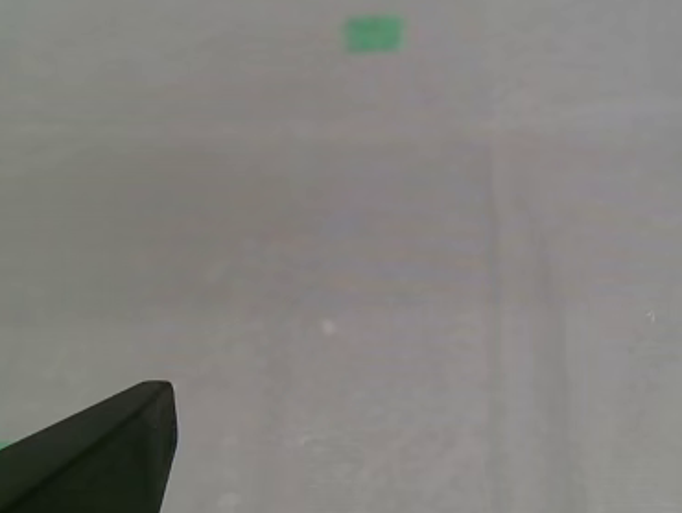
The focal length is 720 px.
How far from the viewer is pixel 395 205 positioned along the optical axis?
32.2 centimetres

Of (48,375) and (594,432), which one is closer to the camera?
(594,432)

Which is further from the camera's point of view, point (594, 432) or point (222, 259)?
point (222, 259)

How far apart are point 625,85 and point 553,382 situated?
14.6 cm

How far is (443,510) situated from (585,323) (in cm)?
9.7

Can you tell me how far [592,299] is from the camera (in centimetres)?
29.9

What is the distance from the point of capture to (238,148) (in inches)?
13.37

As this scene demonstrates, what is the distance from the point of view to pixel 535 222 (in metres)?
0.313

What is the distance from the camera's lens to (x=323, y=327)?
30.7 cm

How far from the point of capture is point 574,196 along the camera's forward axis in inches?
12.43

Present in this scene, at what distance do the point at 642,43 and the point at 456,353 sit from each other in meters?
0.177

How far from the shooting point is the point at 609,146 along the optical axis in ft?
1.056

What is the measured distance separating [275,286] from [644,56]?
8.09 inches

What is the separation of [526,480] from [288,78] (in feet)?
0.701

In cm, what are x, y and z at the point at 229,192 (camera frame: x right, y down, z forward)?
(-5.1, -2.9, 33.2)

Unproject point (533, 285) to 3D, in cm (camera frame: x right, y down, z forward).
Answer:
(8.3, 1.2, 30.4)

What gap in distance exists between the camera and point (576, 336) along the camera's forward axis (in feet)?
0.968

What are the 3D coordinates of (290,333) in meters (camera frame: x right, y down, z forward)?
(-0.021, 0.033, 0.307)

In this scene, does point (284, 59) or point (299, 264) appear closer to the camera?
point (299, 264)

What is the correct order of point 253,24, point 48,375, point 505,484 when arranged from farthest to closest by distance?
1. point 253,24
2. point 48,375
3. point 505,484

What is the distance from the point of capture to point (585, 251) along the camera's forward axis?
0.307m

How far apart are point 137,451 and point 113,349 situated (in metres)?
0.231

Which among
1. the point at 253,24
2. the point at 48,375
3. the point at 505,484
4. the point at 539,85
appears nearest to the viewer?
the point at 505,484
